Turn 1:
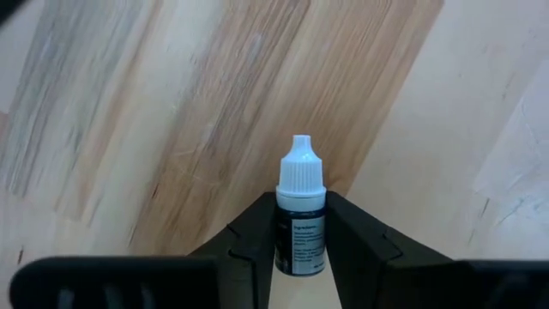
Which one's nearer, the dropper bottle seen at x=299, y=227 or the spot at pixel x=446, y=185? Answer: The dropper bottle seen at x=299, y=227.
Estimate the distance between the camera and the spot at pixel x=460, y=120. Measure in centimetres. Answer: Approx. 10.9 cm.
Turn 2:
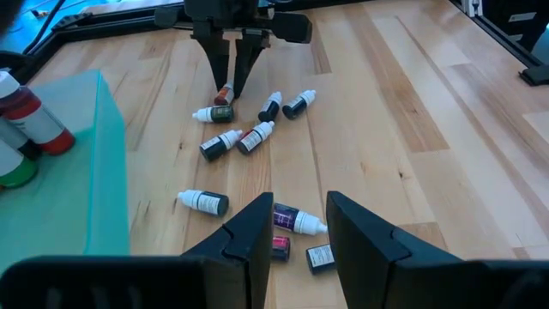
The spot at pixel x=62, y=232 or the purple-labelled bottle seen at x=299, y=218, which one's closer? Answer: The purple-labelled bottle seen at x=299, y=218.
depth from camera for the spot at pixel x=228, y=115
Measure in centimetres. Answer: Approx. 32.3 cm.
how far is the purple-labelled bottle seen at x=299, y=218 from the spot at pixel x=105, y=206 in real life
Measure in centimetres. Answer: Approx. 15.4 cm.
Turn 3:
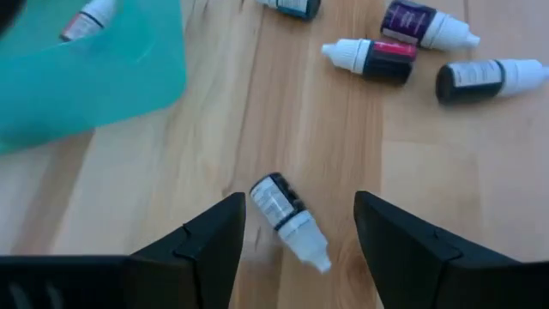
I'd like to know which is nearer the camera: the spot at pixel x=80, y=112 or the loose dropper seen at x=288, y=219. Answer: The loose dropper seen at x=288, y=219.
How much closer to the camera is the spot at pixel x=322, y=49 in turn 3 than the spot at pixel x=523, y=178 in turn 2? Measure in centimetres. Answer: 8.6 cm.
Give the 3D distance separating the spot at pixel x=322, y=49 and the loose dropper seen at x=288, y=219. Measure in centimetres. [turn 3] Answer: Approx. 9.6 cm.
